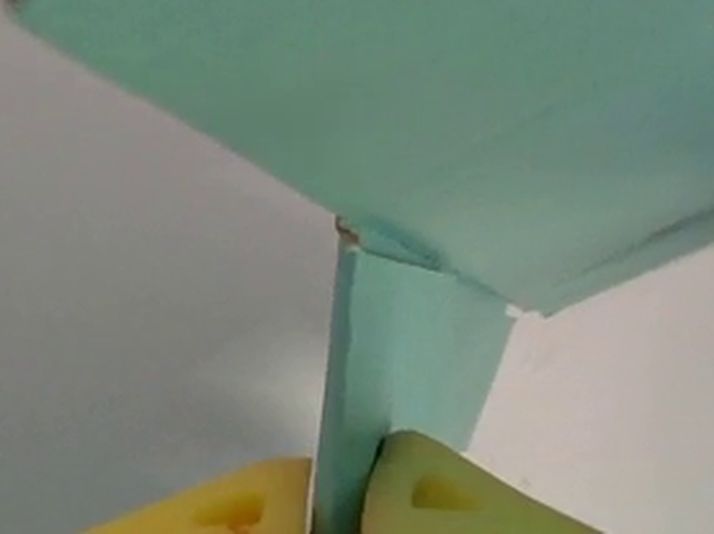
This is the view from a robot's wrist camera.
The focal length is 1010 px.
the surface at (158, 377) depth (centimeters)	22.1
the surface at (127, 478) range from camera (centimeters)	21.1
the surface at (91, 140) depth value (centimeters)	21.1
camera range to the surface at (609, 519) (centimeters)	40.1
the surface at (199, 148) depth (from camera) (centimeters)	23.8
